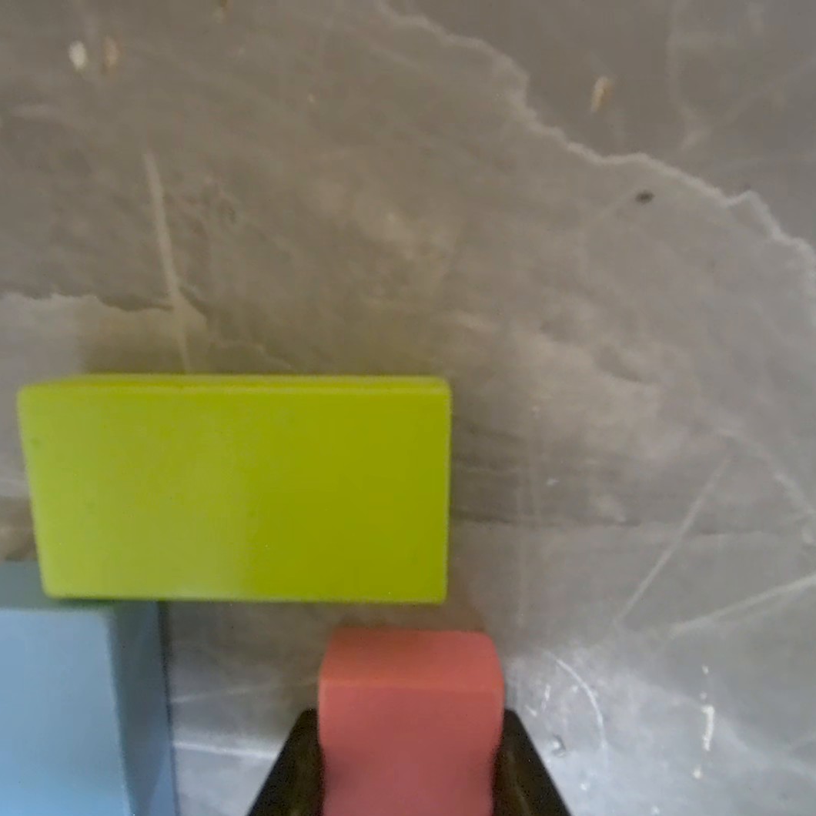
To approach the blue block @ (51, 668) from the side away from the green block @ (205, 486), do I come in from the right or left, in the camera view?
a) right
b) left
b

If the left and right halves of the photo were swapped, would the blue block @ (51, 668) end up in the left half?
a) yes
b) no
b

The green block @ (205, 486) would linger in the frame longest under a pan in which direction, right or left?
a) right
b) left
b

